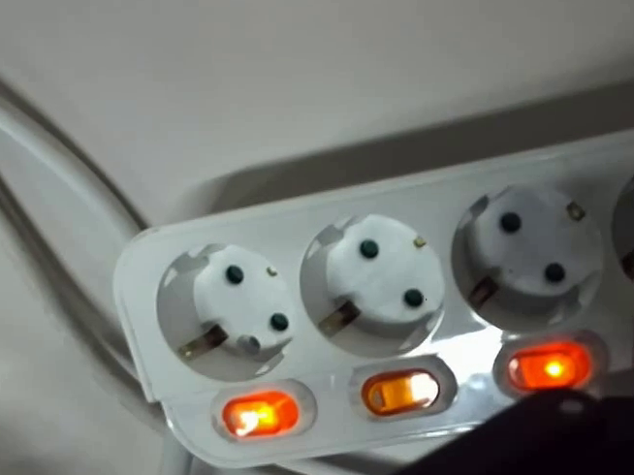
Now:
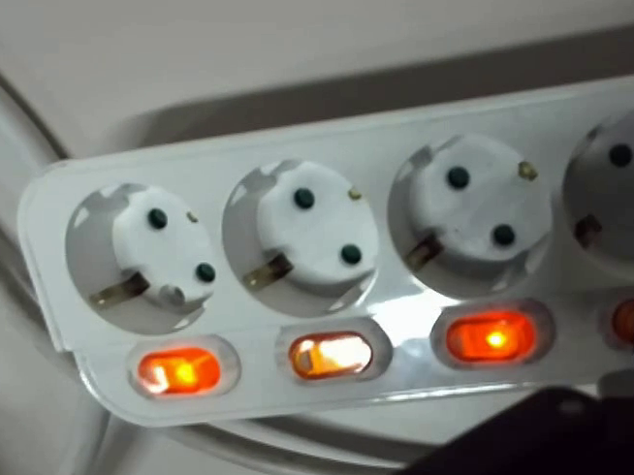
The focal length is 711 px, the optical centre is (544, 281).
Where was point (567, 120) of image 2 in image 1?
[612, 165]
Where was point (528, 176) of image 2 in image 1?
[576, 218]
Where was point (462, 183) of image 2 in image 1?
[515, 227]
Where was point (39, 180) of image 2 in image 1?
[133, 245]
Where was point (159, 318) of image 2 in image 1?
[238, 366]
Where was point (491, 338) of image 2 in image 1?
[550, 368]
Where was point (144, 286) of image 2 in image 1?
[223, 337]
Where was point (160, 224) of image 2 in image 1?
[237, 280]
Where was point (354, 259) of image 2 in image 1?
[416, 302]
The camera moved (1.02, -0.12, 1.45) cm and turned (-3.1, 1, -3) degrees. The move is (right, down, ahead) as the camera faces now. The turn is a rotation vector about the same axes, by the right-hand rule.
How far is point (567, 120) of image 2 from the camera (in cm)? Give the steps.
In image 1: (612, 165)
Lens distortion: small
With the camera's turn undone = (612, 165) rotated by (3.1, -1, 3) degrees = (607, 129)
Disparity in x = 607 - 567 = 40 px
Pixels from centre = 607 - 544 = 63 px
Depth = (focal length * move right - pixels from centre * move ahead) / disparity = (711 * 1.02 - 63 * 1.45) / 40 = (725.22 - 91.35) / 40 = 633.87 / 40 = 15.8 cm
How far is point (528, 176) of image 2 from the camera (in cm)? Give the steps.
In image 1: (576, 218)
Lens distortion: small
With the camera's turn undone = (576, 218) rotated by (3.1, -1, 3) degrees = (568, 181)
Disparity in x = 568 - 528 = 40 px
Pixels from centre = 568 - 544 = 24 px
Depth = (focal length * move right - pixels from centre * move ahead) / disparity = (711 * 1.02 - 24 * 1.45) / 40 = (725.22 - 34.8) / 40 = 690.42 / 40 = 17.3 cm
